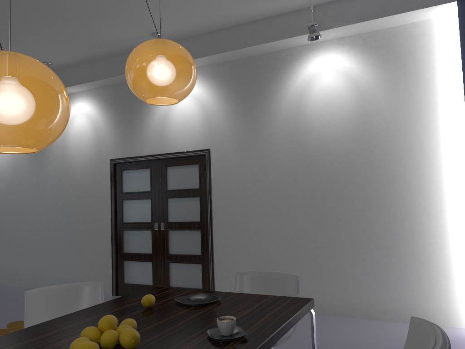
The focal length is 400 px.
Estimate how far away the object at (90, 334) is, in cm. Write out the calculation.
Edges: (81, 331), (100, 338)
Actual span ≈ 7.9 cm
Span in the image = √((100 − 81)² + (338 − 331)²) = 20 px
Depth = focal length × actual span / span in the image = 400 × 7.9 / 20 = 158.0 cm
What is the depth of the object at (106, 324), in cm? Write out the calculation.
Edges: (97, 324), (117, 323)
Actual span ≈ 8.0 cm
Span in the image = √((117 − 97)² + (324 − 323)²) = 20 px
Depth = focal length × actual span / span in the image = 400 × 8.0 / 20 = 160.0 cm
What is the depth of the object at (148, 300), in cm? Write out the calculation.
Edges: (141, 300), (155, 300)
Actual span ≈ 7.8 cm
Span in the image = 155 − 141 = 14 px
Depth = focal length × actual span / span in the image = 400 × 7.8 / 14 = 222.9 cm
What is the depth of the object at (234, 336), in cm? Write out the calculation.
Edges: (209, 336), (246, 332)
Actual span ≈ 15.5 cm
Span in the image = √((246 − 209)² + (336 − 332)²) = 37 px
Depth = focal length × actual span / span in the image = 400 × 15.5 / 37 = 167.6 cm
